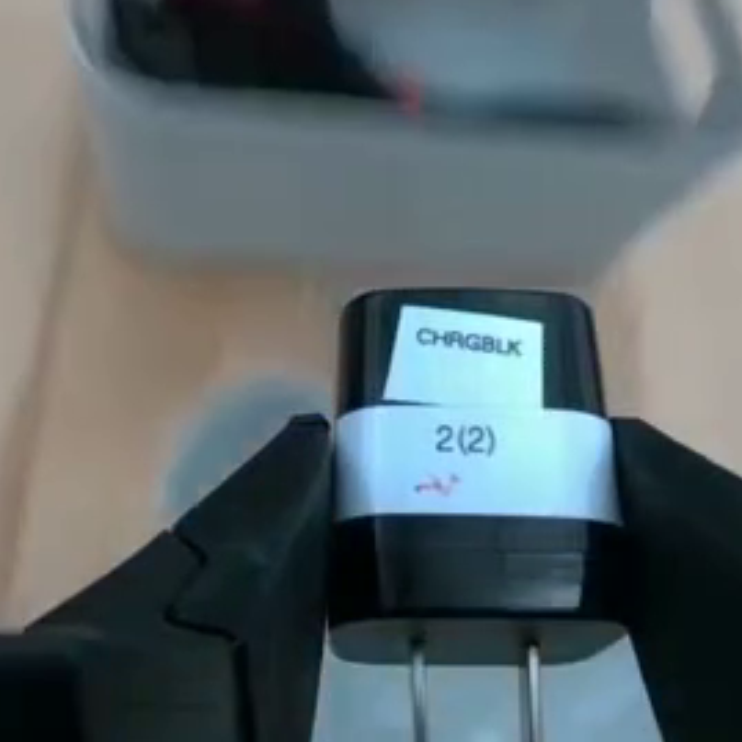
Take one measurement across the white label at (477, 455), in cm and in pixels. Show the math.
Physical size: about 1.2 cm
Endpoints: (476, 514), (478, 409)
Size in pixels = sqrt((478 - 476)^2 + (514 - 409)^2) = 105 px
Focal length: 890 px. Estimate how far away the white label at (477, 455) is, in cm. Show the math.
Depth = focal length * physical size / size in pixels = 890 * 1.2 / 105 = 10.2 cm
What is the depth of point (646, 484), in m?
0.09
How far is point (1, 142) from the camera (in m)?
0.29
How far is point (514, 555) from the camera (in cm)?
9.0
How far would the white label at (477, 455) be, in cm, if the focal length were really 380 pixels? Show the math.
Depth = focal length * physical size / size in pixels = 380 * 1.2 / 105 = 4.3 cm
